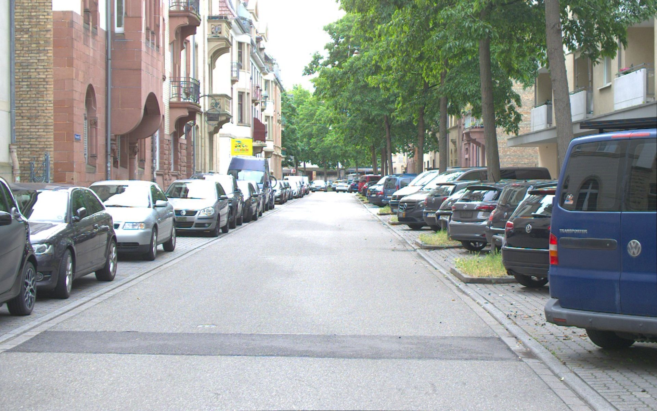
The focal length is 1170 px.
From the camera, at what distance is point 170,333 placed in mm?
11464

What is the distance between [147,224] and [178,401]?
42.3 feet

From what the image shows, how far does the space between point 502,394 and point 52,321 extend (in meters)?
5.57

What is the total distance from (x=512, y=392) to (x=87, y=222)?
311 inches

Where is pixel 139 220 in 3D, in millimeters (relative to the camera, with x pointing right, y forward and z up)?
(-3312, 20784, -338)

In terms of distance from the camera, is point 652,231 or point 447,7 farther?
point 447,7

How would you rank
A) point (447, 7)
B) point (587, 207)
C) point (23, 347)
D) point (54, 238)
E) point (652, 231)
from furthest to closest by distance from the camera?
1. point (447, 7)
2. point (54, 238)
3. point (23, 347)
4. point (587, 207)
5. point (652, 231)

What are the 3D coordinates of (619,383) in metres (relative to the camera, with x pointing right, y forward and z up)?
(2.26, 9.05, -1.40)

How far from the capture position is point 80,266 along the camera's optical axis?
1469 centimetres

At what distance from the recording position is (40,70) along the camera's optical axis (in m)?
29.1

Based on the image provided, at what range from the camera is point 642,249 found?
9.16m

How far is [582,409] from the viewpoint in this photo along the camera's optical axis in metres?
8.20

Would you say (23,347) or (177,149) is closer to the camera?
(23,347)

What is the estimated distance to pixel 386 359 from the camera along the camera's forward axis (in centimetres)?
1015

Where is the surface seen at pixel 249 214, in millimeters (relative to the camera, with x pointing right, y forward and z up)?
(-2498, 38445, -444)

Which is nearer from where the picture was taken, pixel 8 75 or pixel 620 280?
pixel 620 280

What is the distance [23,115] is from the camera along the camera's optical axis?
23.4m

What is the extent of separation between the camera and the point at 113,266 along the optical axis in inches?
664

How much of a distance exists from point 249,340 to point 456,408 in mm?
3343

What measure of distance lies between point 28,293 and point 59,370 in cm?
333

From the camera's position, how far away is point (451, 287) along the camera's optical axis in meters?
16.6

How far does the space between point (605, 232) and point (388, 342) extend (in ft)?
8.23

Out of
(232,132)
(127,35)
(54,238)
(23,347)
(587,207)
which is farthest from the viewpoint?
(232,132)
